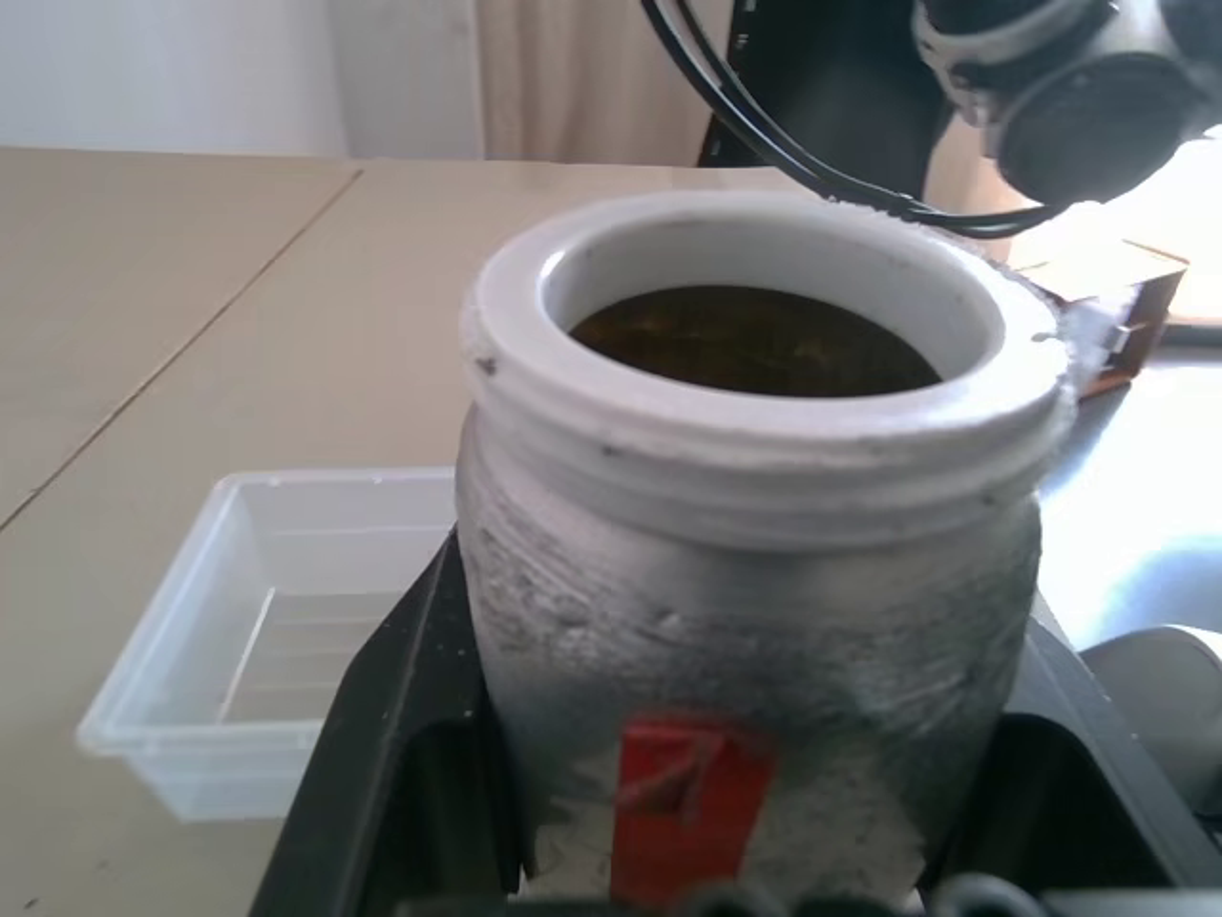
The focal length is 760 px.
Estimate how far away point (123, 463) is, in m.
0.328
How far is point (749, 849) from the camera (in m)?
0.060
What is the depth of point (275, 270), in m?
0.501
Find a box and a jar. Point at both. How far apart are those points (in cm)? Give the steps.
Box: at (273, 572), depth ≈ 25.5 cm
Jar: at (613, 591), depth ≈ 5.3 cm
Difference across the image ≈ 11.9 cm
Depth difference = 25.5 − 5.3 = 20.2 cm
Straight-line distance = √(difference across the image² + depth difference²) = √(11.9² + 20.2²) = 23.4 cm
